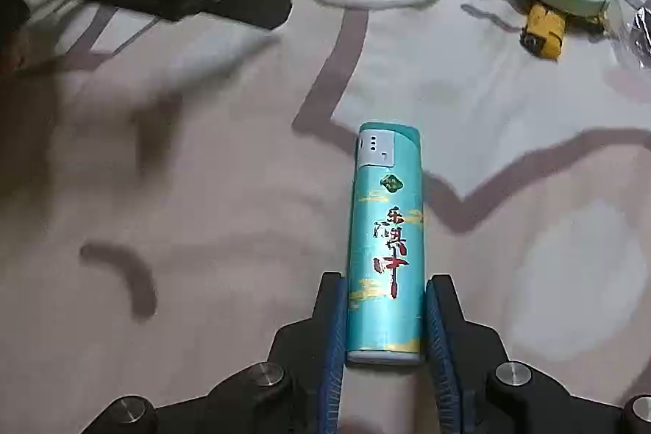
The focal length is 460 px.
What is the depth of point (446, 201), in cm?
14.9
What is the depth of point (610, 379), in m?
0.117
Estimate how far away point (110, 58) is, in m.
0.165
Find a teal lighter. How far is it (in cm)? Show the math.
Pixel: (387, 248)
Edges: (349, 244), (424, 244)
Span in pixels = 424 - 349 = 75 px
Physical span ~ 2.2 cm
Depth = focal length * physical span / span in pixels = 460 * 2.2 / 75 = 13.5 cm
